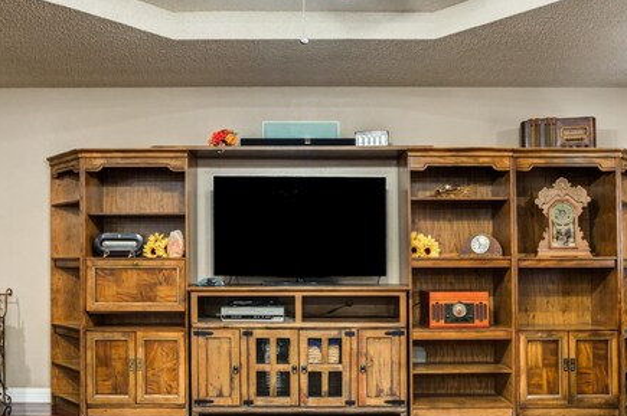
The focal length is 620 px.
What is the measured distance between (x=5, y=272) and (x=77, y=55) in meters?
1.91

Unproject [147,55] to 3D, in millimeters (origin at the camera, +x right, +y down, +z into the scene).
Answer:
(-1134, -1039, 4209)

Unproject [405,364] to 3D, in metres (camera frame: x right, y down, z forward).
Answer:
(0.66, 1.14, 4.44)

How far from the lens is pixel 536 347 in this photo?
4.57 metres

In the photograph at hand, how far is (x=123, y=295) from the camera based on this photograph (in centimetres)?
444

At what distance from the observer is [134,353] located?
14.3 ft

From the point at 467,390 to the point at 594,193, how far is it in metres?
1.85

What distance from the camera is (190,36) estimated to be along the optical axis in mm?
3957

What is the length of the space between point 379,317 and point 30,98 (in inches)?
130

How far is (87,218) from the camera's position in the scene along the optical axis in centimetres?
453

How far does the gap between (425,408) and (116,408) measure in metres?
2.26

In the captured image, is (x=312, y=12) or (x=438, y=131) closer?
(x=312, y=12)

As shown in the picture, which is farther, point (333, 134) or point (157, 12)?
point (333, 134)

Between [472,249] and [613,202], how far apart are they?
3.59 ft

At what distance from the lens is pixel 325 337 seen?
441cm

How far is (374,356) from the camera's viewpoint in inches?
174

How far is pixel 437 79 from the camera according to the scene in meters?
4.94

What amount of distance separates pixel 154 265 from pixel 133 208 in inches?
25.7

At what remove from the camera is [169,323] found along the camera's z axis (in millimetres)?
4806

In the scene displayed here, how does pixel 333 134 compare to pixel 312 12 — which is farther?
pixel 333 134

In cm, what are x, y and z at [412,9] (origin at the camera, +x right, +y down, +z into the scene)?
(62, -124, 400)
